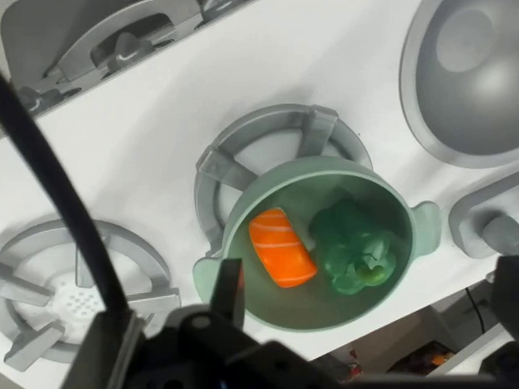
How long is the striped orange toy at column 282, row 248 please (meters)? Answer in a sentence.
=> The physical length of the striped orange toy at column 282, row 248 comes to roughly 0.05 m.
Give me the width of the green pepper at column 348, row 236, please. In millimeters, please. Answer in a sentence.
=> The green pepper at column 348, row 236 is approximately 46 mm in width.
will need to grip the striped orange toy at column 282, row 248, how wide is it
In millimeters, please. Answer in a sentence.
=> To grasp the striped orange toy at column 282, row 248, the gripper must open about 28 mm.
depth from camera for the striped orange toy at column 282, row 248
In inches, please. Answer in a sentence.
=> Seen from the camera, the striped orange toy at column 282, row 248 lies at a depth of 11 in.
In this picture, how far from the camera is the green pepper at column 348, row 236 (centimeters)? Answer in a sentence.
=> Seen from the camera, the green pepper at column 348, row 236 lies at a depth of 28 cm.
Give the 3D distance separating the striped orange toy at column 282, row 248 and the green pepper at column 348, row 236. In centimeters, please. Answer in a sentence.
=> The segment joining the striped orange toy at column 282, row 248 and the green pepper at column 348, row 236 has a length of 4 cm.
